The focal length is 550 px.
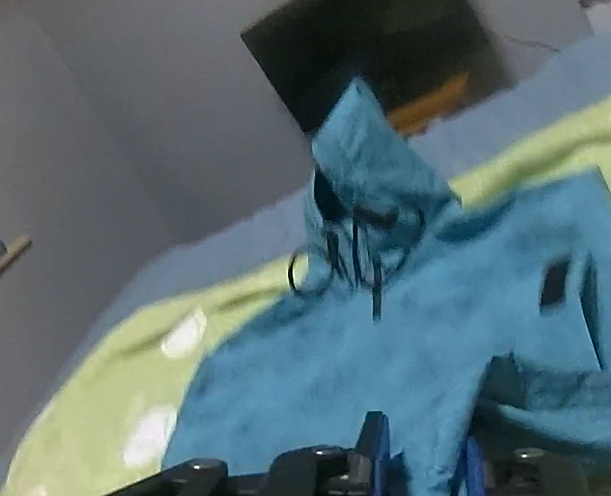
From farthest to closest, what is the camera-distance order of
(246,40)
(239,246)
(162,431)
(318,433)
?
(246,40)
(239,246)
(162,431)
(318,433)

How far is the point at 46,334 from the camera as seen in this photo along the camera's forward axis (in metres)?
2.393

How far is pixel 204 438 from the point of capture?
66.5 centimetres

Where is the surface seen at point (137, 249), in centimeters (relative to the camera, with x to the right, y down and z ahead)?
(-96.2, -0.4, 303.3)

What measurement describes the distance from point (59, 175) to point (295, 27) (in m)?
1.435

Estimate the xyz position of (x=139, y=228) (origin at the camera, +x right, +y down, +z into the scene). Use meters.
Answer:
(-0.966, -0.125, 3.091)

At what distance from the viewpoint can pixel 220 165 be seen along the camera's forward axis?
2.915 metres

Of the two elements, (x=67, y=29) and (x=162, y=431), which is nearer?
(x=162, y=431)

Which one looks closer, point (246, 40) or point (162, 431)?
point (162, 431)

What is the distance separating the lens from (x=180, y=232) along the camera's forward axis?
3259 millimetres

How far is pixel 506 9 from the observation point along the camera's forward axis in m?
2.011

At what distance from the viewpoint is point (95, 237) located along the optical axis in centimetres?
281.5

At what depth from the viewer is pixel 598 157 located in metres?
0.595

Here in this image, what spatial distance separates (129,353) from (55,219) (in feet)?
5.933

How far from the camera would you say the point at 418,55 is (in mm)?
2129

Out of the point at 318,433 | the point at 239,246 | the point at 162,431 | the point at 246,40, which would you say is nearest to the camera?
the point at 318,433

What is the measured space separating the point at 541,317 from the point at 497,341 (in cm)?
4.6

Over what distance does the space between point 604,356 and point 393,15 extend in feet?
6.570

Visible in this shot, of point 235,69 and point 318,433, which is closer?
point 318,433

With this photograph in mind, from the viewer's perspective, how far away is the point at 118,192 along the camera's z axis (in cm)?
301.9

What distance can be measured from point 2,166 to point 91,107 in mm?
732

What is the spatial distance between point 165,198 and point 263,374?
103.04 inches

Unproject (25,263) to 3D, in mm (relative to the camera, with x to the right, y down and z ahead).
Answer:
(-1359, 44, 2404)
